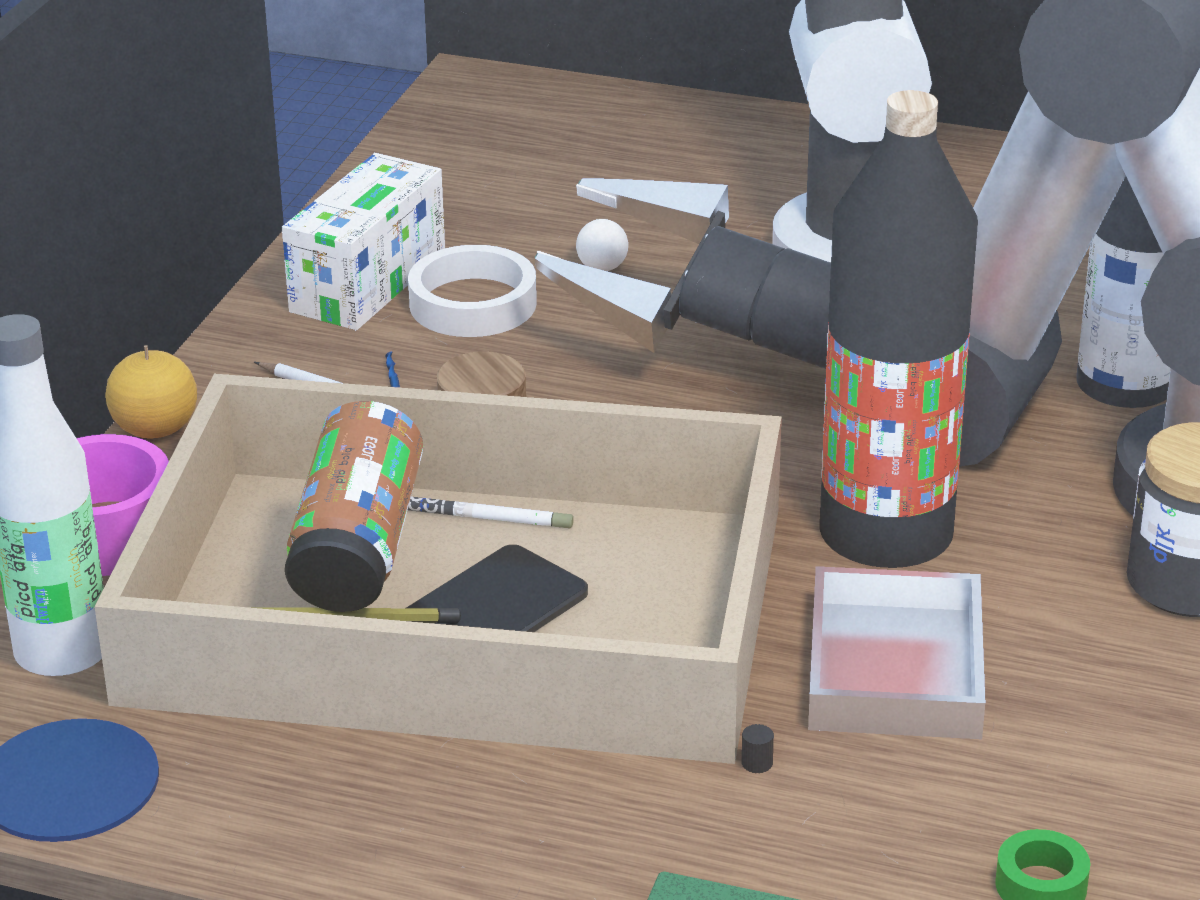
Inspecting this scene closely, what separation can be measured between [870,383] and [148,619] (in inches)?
18.17

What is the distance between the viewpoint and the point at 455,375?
1858 mm

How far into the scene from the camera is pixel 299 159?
4004 millimetres

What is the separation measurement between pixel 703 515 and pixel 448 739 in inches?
10.80

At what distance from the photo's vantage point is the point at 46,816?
5.026 feet

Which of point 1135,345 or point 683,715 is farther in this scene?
point 1135,345

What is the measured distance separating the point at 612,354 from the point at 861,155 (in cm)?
23.6

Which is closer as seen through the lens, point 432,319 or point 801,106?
point 432,319

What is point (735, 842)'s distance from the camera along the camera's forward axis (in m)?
1.514

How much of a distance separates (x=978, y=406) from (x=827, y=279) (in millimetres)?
142

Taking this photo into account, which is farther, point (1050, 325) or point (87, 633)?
point (1050, 325)

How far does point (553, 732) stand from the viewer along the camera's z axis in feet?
5.179

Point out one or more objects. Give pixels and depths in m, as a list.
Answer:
- ball (602, 244): 2.024 m
- jar (353, 506): 1.612 m

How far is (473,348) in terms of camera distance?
195.9 cm

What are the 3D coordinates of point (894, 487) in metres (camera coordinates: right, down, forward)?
(0.186, 0.024, 1.695)

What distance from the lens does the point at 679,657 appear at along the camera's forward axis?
153.4 centimetres

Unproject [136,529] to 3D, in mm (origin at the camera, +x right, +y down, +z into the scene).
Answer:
(-284, 49, 1644)

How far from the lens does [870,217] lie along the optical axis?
63.26 inches
